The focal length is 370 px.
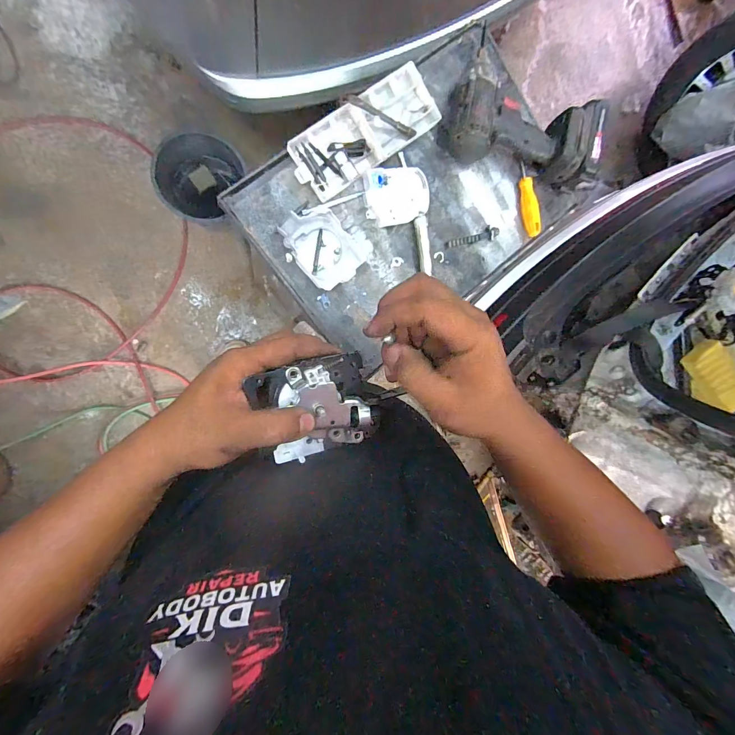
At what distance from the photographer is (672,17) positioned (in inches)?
61.89

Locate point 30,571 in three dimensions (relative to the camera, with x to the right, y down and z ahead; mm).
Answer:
(-226, 137, 246)

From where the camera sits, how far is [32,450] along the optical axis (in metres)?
1.18

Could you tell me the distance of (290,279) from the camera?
52.2 centimetres

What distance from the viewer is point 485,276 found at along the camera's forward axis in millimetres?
585

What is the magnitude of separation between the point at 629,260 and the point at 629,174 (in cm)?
82.6

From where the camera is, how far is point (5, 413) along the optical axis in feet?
3.67

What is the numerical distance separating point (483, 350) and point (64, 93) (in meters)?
1.61

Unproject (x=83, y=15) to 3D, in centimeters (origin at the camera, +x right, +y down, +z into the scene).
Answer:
(-89.3, -110.9, 115.4)

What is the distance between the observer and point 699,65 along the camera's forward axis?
4.399ft

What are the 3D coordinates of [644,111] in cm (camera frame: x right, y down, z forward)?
(115.5, -106.4, 152.5)

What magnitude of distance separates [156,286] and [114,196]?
31.0cm

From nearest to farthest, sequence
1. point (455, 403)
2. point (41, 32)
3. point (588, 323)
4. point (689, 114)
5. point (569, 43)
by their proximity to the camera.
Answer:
1. point (455, 403)
2. point (588, 323)
3. point (41, 32)
4. point (689, 114)
5. point (569, 43)

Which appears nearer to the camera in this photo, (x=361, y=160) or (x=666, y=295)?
(x=361, y=160)

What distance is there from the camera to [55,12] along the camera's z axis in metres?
1.14

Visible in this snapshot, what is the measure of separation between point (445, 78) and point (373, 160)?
174 mm

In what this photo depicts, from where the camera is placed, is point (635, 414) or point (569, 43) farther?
point (569, 43)

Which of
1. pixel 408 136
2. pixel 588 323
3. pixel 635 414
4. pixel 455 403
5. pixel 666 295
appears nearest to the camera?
pixel 455 403

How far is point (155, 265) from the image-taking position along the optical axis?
1.25 metres

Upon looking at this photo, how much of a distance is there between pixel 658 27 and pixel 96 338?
2.56 m

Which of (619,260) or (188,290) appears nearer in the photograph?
(619,260)

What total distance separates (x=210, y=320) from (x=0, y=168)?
29.25 inches

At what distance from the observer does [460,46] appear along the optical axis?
1.805ft
